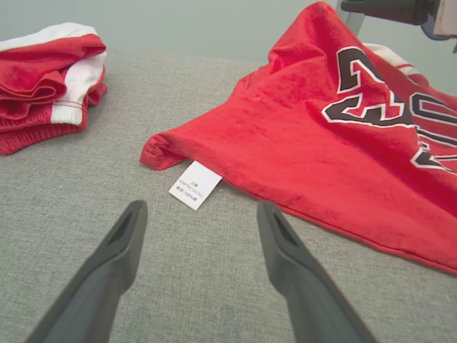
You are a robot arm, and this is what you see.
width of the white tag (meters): 0.03
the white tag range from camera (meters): 0.20
